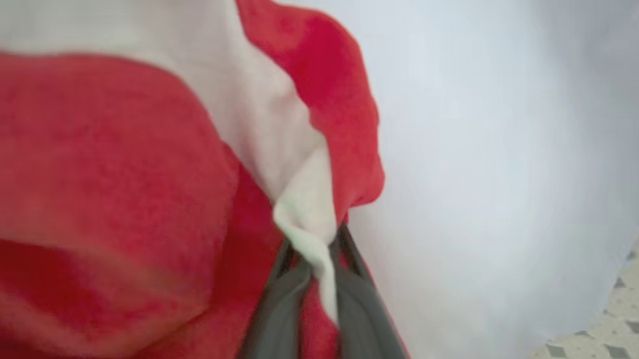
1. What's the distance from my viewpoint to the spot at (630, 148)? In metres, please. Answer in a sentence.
Relative to the camera, the spot at (630, 148) sits at a depth of 0.268 metres.
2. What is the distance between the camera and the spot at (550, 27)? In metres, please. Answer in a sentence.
The depth of the spot at (550, 27) is 0.236 metres.
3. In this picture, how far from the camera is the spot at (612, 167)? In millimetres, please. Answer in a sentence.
The depth of the spot at (612, 167) is 253 millimetres.
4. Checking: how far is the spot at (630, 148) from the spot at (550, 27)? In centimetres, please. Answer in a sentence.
From the spot at (630, 148) to the spot at (550, 27) it is 12.9 centimetres.
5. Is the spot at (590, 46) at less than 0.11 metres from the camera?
No.
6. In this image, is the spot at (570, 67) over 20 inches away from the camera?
No.
